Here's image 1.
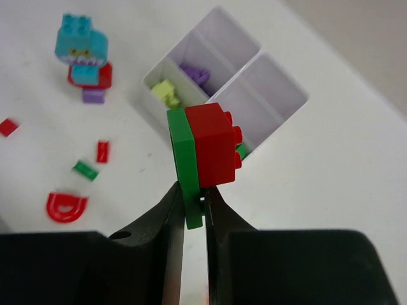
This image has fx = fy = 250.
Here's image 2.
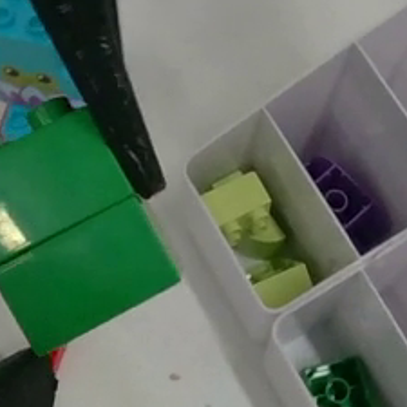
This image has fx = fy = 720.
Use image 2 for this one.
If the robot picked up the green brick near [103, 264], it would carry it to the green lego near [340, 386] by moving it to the right in the frame.
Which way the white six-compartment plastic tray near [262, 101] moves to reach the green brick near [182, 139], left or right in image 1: left.
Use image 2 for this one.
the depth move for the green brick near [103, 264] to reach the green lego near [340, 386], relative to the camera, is farther
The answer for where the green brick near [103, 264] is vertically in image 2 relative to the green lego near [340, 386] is up.
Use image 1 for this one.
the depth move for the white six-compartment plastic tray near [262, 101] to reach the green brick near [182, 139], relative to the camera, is closer
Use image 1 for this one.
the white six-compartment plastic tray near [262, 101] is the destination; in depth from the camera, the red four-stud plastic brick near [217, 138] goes farther
